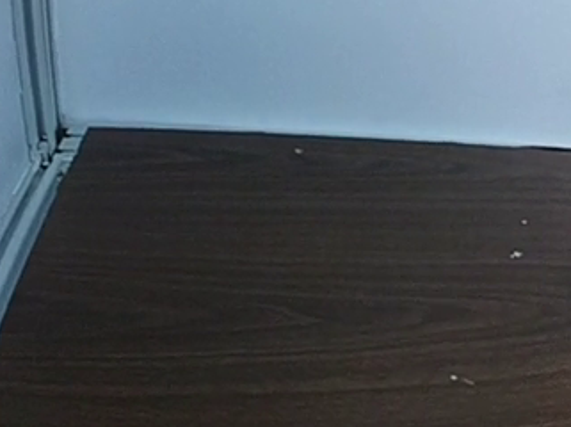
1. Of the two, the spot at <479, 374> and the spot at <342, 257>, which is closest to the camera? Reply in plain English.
The spot at <479, 374>.
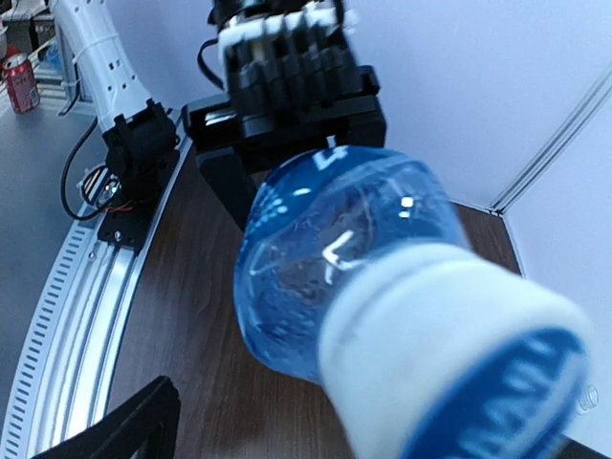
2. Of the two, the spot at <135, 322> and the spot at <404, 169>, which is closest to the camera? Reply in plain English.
The spot at <404, 169>.
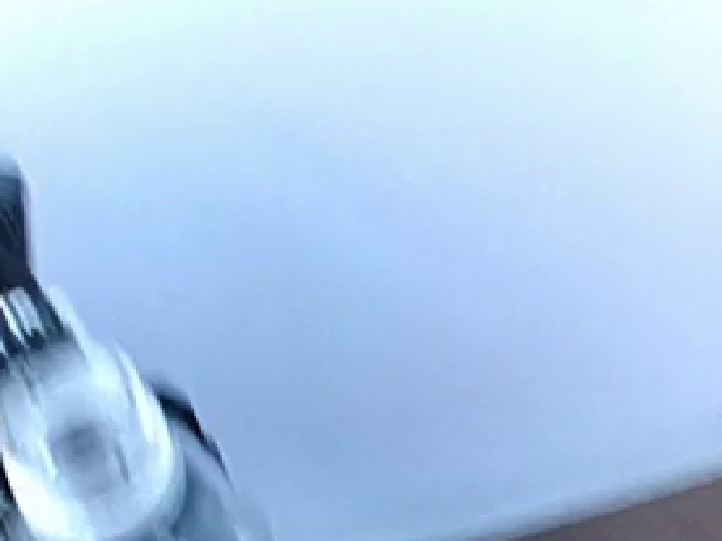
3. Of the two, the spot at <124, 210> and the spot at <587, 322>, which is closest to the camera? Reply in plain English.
The spot at <124, 210>.
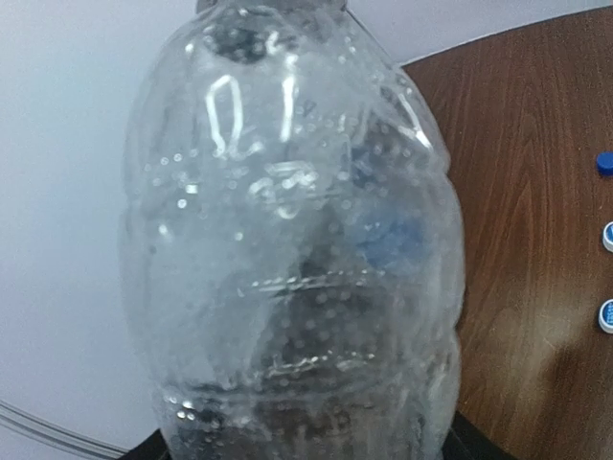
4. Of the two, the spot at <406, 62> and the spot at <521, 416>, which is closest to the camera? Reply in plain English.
The spot at <521, 416>.
